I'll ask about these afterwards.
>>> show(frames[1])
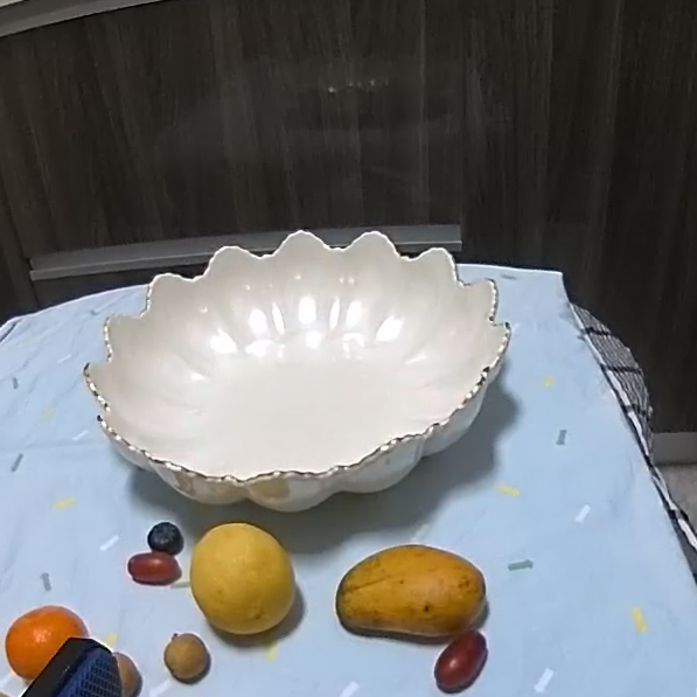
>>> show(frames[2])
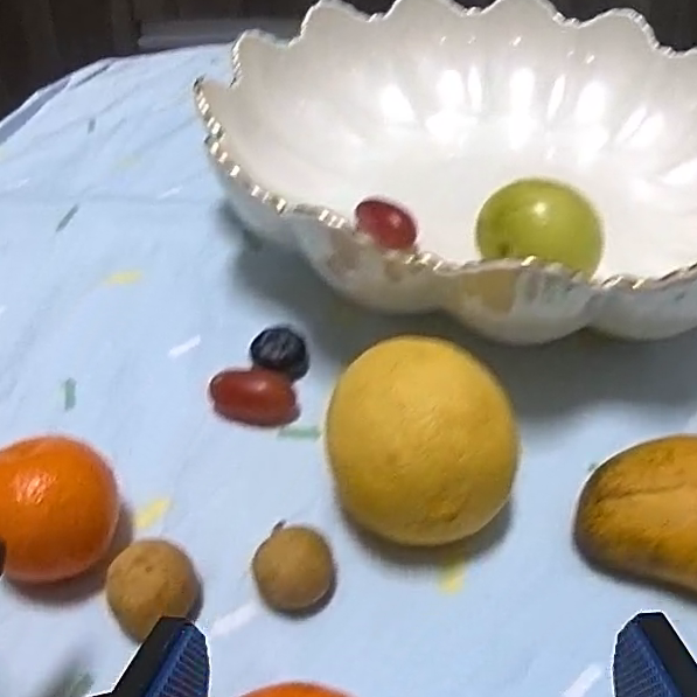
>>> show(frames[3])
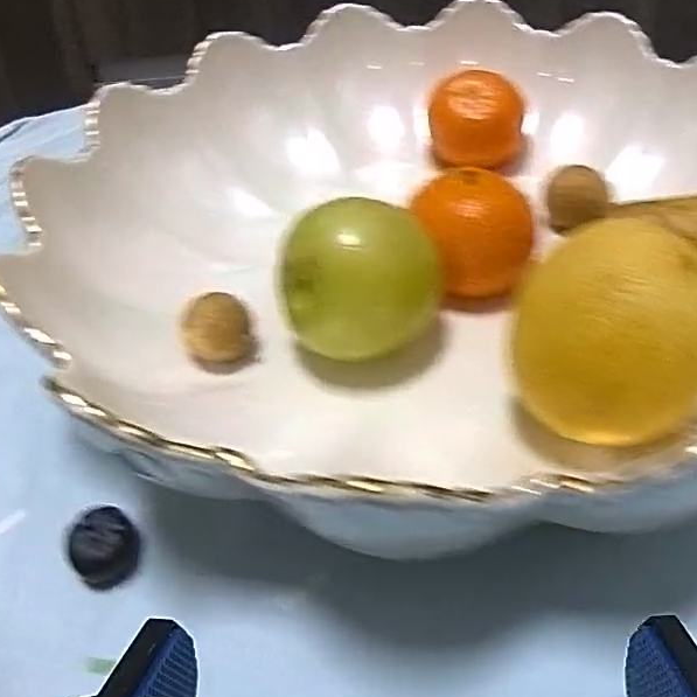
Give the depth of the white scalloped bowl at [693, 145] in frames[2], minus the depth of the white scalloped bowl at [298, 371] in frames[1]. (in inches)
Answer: -7.9
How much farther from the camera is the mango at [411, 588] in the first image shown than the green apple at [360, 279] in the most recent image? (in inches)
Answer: 6.2
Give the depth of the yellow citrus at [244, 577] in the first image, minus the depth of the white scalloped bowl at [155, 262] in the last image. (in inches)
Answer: 3.9
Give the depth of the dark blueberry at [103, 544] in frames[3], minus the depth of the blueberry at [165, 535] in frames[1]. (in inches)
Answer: -9.3
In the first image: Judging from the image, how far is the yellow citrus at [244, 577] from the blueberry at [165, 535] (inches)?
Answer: 3.8
